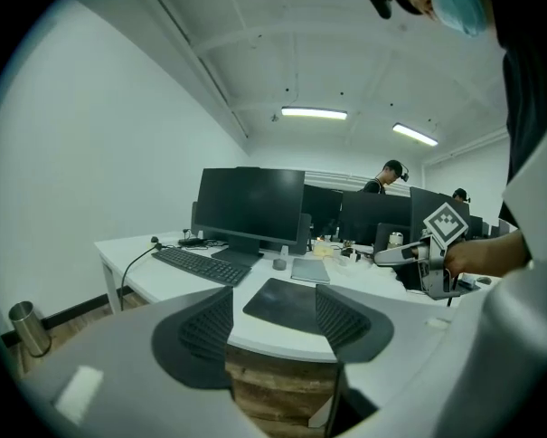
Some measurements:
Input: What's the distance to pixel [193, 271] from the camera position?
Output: Maybe 16.2 in.
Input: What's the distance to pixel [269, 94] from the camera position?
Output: Maybe 96.5 in.
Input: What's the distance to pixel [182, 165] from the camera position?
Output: Maybe 64.9 in.
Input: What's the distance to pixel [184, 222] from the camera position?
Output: Maybe 71.3 in.
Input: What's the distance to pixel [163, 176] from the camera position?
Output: Maybe 54.0 in.
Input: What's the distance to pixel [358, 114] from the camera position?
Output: Maybe 90.2 in.
